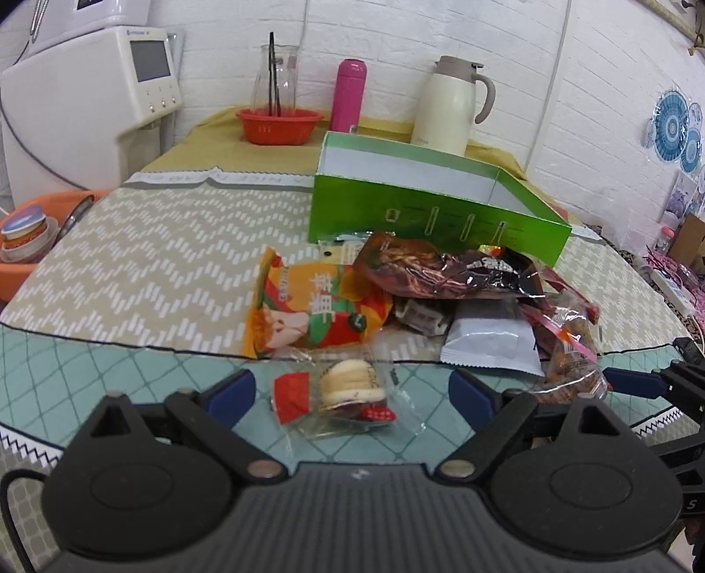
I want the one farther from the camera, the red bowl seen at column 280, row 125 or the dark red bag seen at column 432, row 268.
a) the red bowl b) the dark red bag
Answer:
a)
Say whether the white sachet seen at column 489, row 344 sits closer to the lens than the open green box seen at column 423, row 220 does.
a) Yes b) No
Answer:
a)
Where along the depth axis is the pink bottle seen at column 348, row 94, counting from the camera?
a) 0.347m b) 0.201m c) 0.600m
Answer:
c)
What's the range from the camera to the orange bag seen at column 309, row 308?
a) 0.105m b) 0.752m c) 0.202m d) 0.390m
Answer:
c)
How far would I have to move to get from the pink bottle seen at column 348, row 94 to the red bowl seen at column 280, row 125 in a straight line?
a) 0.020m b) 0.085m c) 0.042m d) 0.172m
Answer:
d)
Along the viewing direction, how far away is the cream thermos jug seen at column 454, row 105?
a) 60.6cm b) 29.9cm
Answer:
a)
